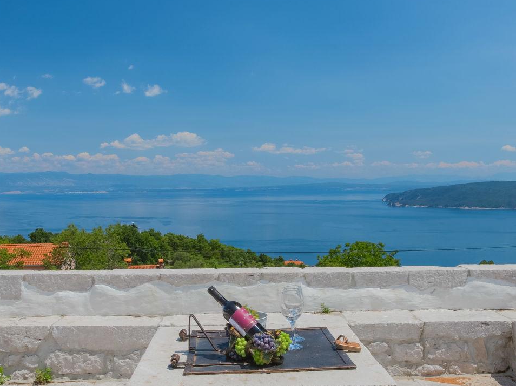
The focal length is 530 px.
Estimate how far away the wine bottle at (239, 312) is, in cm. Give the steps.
Edge pixels: (210, 286), (259, 334)
Actual size ≈ 26.7 cm
Size in the image = √((259 − 210)² + (334 − 286)²) = 69 px
Depth = focal length × actual size ÷ size in the image = 530 × 26.7 ÷ 69 = 205.1 cm
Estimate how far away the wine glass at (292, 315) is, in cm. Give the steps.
Edge pixels: (292, 283), (292, 350)
Actual size ≈ 28.7 cm
Size in the image = 350 − 283 = 67 px
Depth = focal length × actual size ÷ size in the image = 530 × 28.7 ÷ 67 = 227.0 cm
